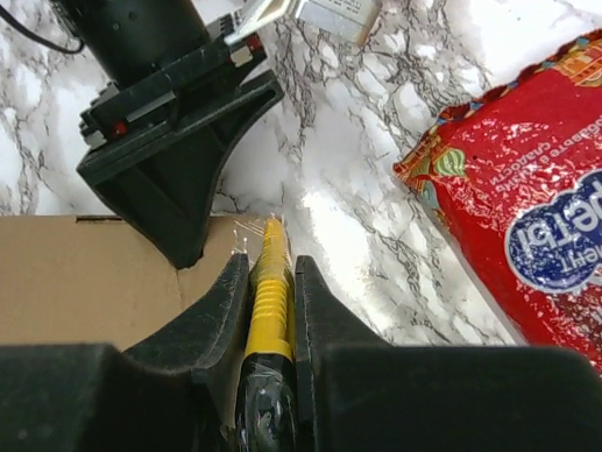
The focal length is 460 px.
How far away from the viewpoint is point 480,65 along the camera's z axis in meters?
0.33

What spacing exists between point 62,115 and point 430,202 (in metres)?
0.29

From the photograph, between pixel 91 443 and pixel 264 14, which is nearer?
pixel 91 443

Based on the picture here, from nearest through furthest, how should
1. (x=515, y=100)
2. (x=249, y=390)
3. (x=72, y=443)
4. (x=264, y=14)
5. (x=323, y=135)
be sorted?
(x=72, y=443) → (x=249, y=390) → (x=264, y=14) → (x=515, y=100) → (x=323, y=135)

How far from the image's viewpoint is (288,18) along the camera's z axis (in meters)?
0.35

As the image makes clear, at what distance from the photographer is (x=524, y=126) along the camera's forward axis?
0.28 metres

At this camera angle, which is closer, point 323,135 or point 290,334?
point 290,334

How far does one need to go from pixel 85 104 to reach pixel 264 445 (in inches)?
13.78

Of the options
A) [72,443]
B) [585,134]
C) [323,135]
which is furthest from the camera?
[323,135]

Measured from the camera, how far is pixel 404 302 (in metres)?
0.30

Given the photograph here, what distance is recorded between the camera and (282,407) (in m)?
0.08

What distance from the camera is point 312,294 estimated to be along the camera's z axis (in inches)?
4.33

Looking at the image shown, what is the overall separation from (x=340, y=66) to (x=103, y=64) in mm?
182

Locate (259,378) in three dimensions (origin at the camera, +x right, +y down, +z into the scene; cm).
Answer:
(-0.8, 2.8, 8.6)

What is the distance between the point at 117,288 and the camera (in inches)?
10.03

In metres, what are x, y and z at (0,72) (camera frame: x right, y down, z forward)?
(-0.252, -0.128, 0.371)

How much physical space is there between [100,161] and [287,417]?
16.1 centimetres

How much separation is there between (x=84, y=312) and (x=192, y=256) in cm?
6.9

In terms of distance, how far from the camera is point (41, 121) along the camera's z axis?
0.36 meters

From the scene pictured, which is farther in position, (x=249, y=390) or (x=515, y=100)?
(x=515, y=100)

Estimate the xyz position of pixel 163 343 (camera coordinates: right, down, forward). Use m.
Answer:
(-0.024, 0.021, 0.081)

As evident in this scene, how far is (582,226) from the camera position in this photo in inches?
10.05

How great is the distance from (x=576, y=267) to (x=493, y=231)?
0.155 ft
